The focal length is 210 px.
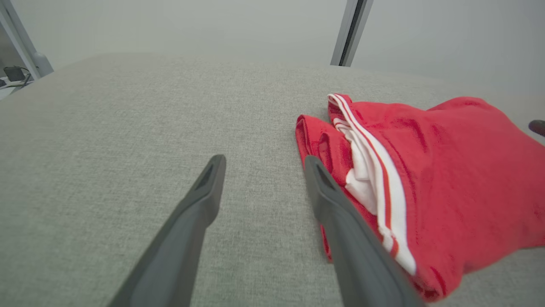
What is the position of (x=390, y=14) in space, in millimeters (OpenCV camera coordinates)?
(337, -378, 592)

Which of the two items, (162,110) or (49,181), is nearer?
(49,181)

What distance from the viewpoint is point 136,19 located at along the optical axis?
1.945 feet

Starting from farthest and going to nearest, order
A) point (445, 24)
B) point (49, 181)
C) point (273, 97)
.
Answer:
point (445, 24) → point (273, 97) → point (49, 181)

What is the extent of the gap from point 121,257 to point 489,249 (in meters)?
0.222

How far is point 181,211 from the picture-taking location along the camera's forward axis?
7.2 cm

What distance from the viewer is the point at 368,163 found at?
153 mm

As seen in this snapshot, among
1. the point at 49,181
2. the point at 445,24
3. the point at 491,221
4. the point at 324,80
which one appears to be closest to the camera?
the point at 491,221

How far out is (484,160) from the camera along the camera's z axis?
145 millimetres

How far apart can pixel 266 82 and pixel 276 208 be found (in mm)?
199

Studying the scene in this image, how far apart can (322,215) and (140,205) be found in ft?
0.424

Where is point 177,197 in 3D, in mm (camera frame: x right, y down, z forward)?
(-69, 37, 150)

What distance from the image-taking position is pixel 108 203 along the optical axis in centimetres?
14.4

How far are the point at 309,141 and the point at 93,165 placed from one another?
0.592 ft

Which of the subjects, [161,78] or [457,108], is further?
[161,78]

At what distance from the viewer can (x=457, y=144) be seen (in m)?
0.153

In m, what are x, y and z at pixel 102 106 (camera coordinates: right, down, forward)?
(-0.193, -0.044, 0.229)

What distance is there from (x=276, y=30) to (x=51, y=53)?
763 mm

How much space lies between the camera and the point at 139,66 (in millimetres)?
325

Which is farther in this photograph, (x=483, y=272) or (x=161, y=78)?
(x=161, y=78)

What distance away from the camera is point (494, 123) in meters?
0.167

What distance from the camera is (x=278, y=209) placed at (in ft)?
0.490

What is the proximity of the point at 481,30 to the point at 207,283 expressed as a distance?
0.928m
